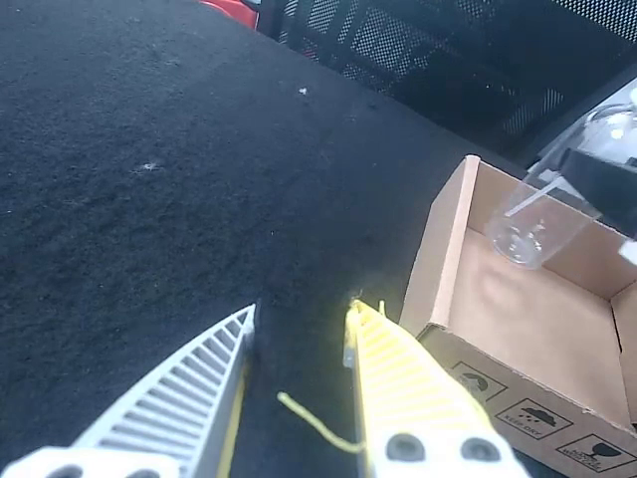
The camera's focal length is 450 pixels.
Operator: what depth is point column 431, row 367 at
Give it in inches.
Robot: 4.0 in.
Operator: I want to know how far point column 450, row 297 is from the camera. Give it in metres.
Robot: 0.192 m.
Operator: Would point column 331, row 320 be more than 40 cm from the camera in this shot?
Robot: No.
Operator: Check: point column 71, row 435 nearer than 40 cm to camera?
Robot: Yes.
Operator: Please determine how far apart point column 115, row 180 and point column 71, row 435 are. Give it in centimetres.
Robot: 12.5 cm.
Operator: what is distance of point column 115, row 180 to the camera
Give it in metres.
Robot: 0.236 m.
